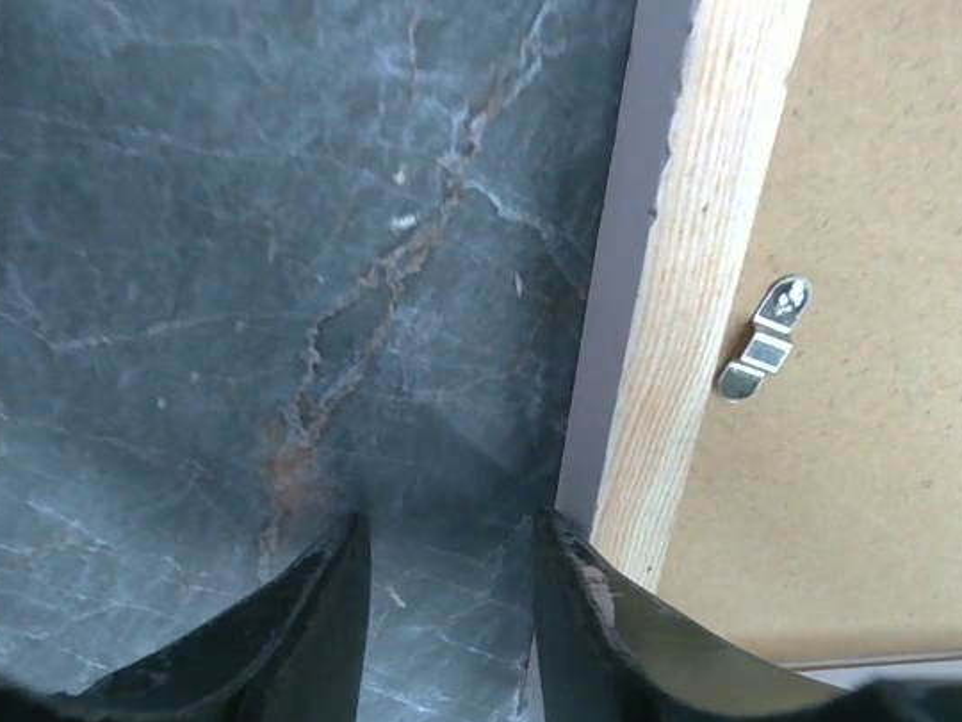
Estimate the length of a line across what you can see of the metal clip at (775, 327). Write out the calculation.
True span ~ 2.3 cm
Opposite edges: (733, 401), (803, 279)
Span in the image = sqrt((803 - 733)**2 + (401 - 279)**2) = 141 px
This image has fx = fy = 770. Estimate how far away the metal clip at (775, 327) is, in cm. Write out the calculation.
Depth = focal length * true span / span in the image = 770 * 2.3 / 141 = 12.6 cm
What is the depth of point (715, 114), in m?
0.10
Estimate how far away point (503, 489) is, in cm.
15.1
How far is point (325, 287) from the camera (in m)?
0.12
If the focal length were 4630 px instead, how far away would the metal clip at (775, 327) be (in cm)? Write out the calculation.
Depth = focal length * true span / span in the image = 4630 * 2.3 / 141 = 75.5 cm
